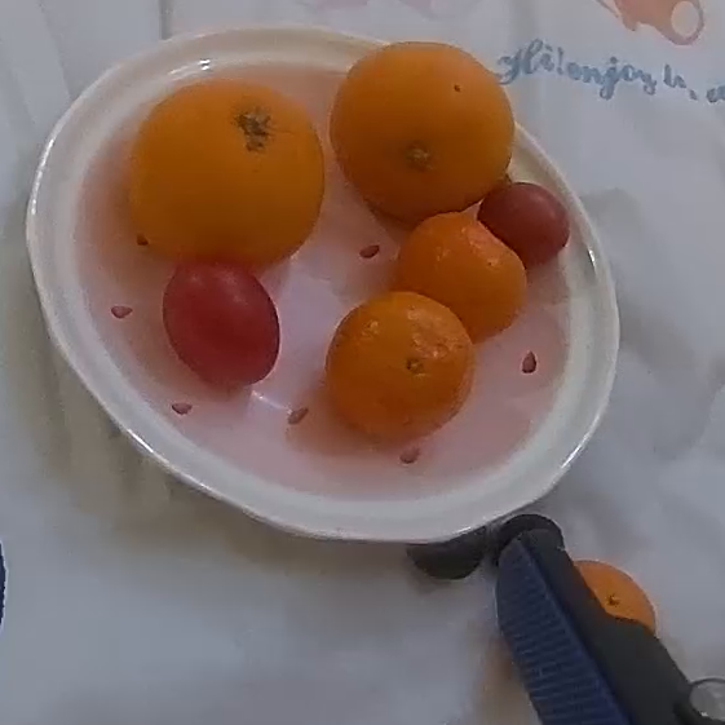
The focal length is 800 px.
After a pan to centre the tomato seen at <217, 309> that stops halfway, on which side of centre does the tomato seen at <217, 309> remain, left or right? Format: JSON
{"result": "left"}
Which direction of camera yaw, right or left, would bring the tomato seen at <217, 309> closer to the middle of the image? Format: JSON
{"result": "left"}
